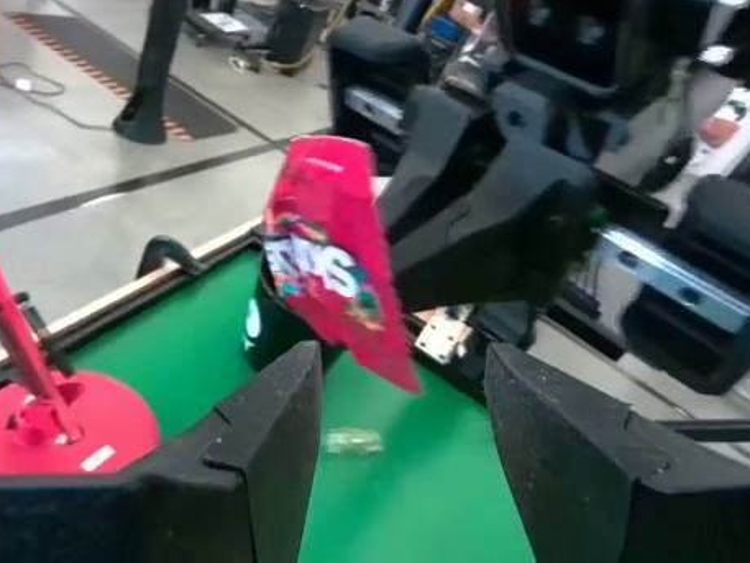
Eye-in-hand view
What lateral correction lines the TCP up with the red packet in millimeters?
Left: 18 mm.
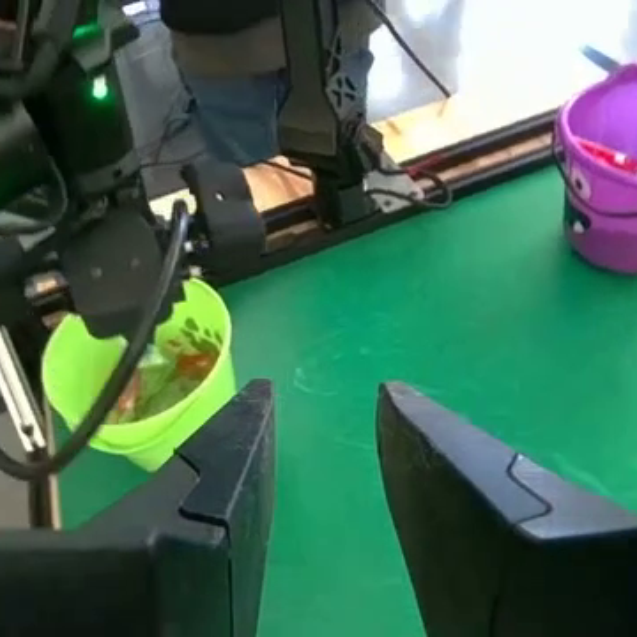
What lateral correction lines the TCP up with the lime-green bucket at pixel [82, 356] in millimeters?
Left: 178 mm.
